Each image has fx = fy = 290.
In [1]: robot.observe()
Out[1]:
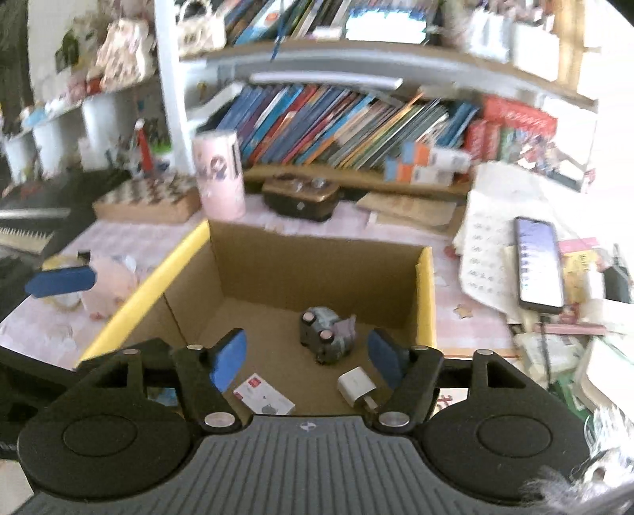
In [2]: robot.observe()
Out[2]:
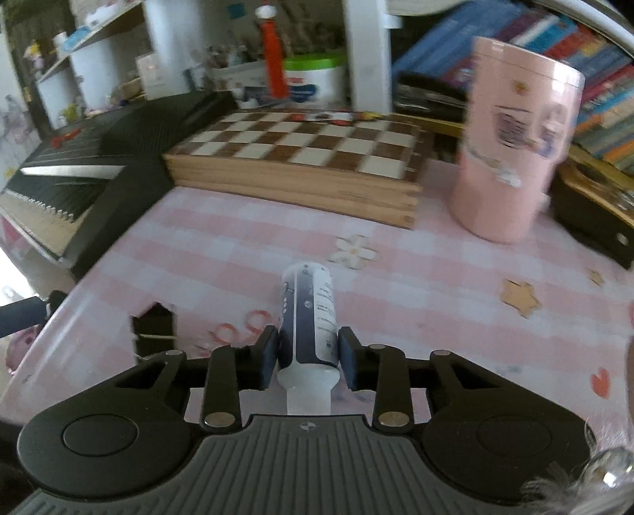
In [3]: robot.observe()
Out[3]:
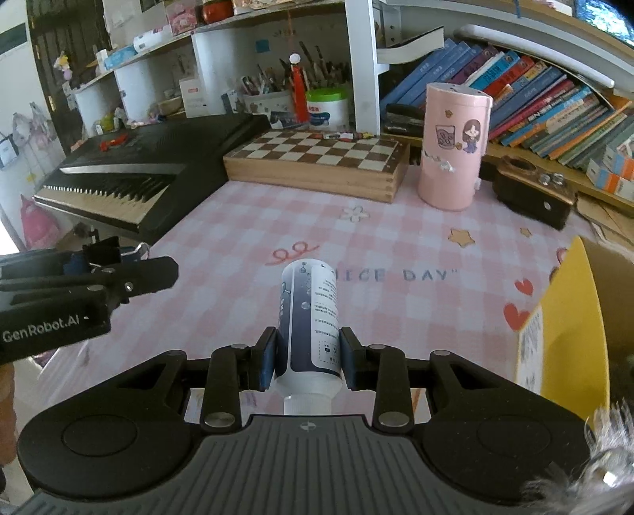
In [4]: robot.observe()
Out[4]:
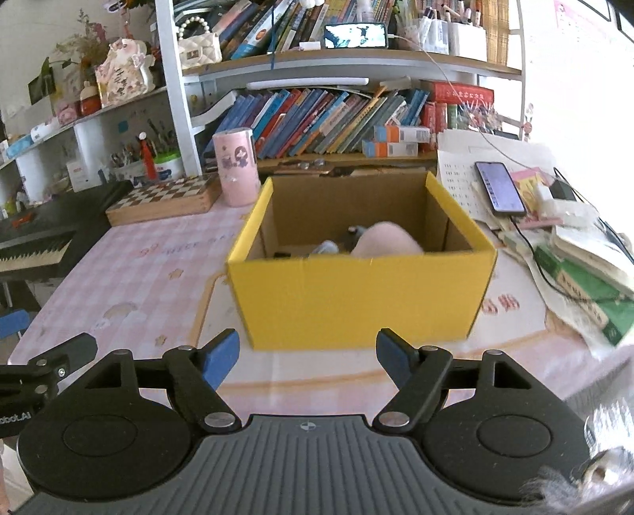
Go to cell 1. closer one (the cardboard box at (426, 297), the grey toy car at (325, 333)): cardboard box
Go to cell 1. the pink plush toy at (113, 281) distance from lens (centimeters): 32.7
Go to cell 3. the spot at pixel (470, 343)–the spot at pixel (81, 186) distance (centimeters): 89.6
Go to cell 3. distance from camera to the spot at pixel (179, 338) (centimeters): 26.8
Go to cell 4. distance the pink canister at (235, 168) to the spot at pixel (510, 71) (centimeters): 78.9
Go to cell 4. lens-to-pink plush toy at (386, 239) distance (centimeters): 32.7
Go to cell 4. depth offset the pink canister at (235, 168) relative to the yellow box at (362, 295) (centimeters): 33.2
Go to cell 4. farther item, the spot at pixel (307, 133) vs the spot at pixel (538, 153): spot at pixel (307, 133)
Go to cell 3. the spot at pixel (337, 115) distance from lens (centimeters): 55.8
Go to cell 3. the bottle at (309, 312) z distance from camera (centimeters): 13.0
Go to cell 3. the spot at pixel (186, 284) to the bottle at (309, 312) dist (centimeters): 23.8
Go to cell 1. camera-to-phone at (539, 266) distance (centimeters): 32.5
